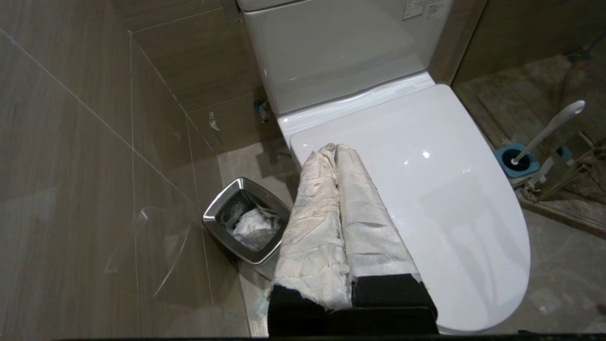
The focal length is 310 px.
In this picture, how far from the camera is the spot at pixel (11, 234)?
I'd estimate 27 cm.

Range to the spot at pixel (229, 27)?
About 78 cm.

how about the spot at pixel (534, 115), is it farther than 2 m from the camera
No

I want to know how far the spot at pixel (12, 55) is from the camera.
33 cm, roughly.

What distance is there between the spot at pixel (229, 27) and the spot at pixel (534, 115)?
Estimated: 106 cm.

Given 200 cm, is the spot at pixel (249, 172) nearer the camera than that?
Yes

